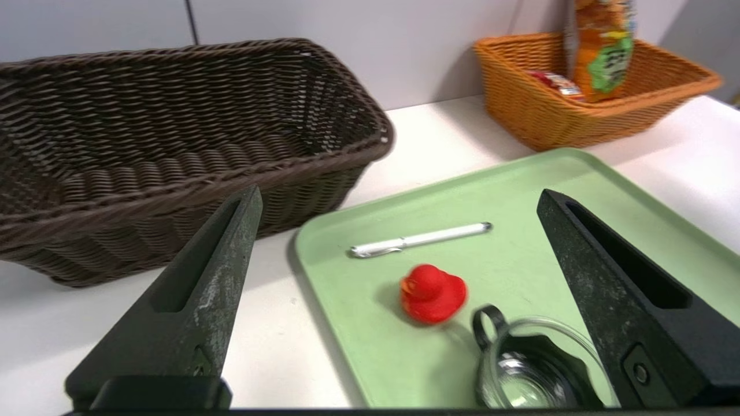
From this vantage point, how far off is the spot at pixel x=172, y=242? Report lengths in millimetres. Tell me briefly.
The depth of the spot at pixel x=172, y=242 is 276 mm.
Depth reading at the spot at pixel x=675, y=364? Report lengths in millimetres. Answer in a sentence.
Measured from the camera, the spot at pixel x=675, y=364 is 66 mm away.
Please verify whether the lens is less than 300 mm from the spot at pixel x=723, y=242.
No
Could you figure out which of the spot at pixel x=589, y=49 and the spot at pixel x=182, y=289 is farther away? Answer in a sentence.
For the spot at pixel x=589, y=49 versus the spot at pixel x=182, y=289, the deeper object is the spot at pixel x=589, y=49.
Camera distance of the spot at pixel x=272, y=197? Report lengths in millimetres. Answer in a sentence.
The camera is separated from the spot at pixel x=272, y=197 by 278 mm.
